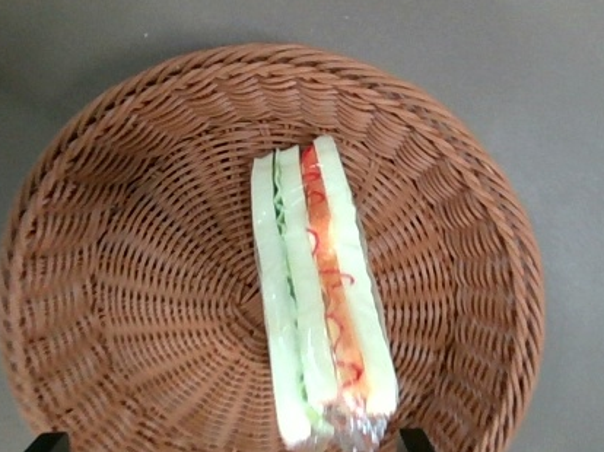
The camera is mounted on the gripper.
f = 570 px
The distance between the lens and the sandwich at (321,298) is 249 millimeters.
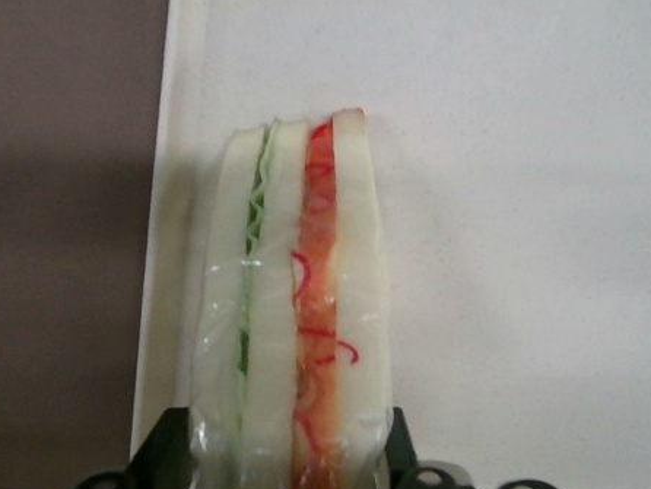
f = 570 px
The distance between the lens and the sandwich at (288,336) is 131 millimeters.
